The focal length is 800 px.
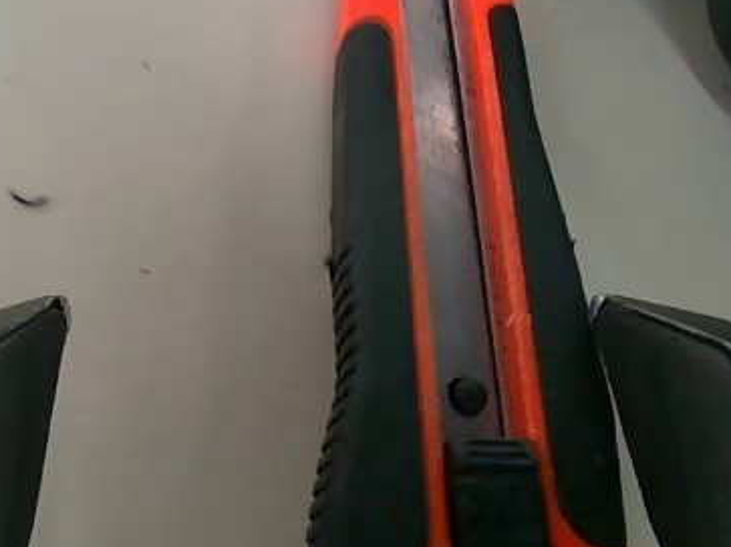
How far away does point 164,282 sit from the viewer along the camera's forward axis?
11.2 cm

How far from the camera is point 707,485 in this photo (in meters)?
0.08

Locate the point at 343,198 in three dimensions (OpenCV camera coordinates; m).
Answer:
(-0.003, -0.011, 0.114)

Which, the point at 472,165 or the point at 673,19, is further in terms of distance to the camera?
the point at 673,19

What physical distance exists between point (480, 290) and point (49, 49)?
81mm

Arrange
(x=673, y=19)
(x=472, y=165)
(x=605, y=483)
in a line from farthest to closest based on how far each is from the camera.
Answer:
(x=673, y=19), (x=472, y=165), (x=605, y=483)

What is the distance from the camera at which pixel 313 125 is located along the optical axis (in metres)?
0.13

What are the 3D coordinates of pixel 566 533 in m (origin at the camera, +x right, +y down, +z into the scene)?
(0.022, 0.029, 0.092)

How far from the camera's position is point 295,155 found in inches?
4.88

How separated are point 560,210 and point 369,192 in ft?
0.09

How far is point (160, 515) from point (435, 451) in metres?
0.04

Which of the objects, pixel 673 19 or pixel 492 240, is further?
pixel 673 19

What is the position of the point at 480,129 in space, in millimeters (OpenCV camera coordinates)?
(16, -21, 119)

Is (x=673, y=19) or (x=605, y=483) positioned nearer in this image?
(x=605, y=483)

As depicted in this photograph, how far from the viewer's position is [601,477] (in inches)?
3.77

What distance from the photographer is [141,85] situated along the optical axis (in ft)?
0.42

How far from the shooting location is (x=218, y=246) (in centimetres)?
11.6

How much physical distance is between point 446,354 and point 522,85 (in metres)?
0.04

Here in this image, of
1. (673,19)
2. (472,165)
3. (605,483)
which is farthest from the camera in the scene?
(673,19)

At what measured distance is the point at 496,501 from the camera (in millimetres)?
91

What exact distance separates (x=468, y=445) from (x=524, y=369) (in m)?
0.01

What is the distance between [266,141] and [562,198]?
4.6 centimetres

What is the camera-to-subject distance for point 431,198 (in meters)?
0.11
